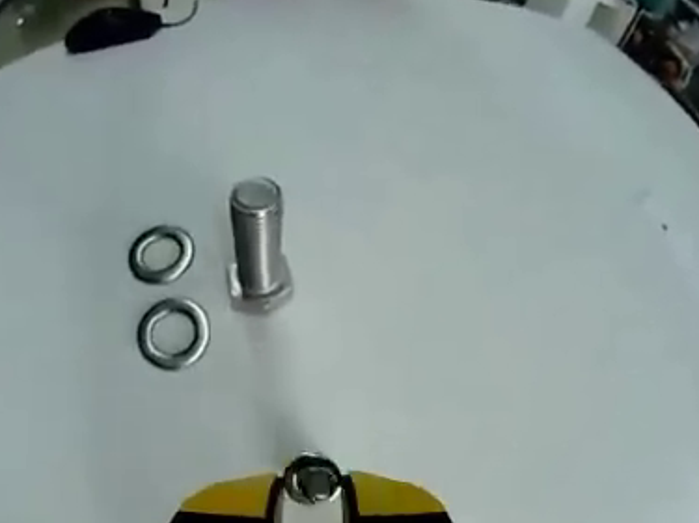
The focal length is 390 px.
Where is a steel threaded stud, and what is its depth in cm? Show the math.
Position in the image: (258, 242)
Endpoints: (234, 242), (282, 237)
Apparent size = sqrt((282 - 234)^2 + (242 - 237)^2) = 48 px
Real size ≈ 1.9 cm
Distance = focal length * real size / apparent size = 390 * 1.9 / 48 = 15.4 cm
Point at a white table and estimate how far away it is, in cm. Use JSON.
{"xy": [513, 192], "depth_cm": 24.1}
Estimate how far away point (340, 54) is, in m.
0.313
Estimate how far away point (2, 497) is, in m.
0.135
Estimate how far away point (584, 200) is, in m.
0.248
